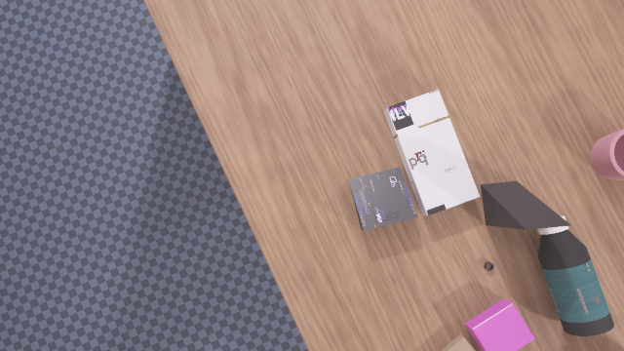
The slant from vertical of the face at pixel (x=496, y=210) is 0 deg.
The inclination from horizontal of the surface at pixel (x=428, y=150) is 0 deg.
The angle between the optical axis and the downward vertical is 4 deg.
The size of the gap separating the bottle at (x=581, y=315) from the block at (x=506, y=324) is 3 centimetres.
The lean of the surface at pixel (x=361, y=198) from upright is 68 deg.
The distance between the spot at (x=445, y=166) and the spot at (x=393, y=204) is 7 centimetres.
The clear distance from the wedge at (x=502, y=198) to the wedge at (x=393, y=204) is 9 centimetres.
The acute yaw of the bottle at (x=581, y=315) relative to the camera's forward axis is 14 deg.
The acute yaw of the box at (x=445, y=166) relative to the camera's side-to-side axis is 70 deg.
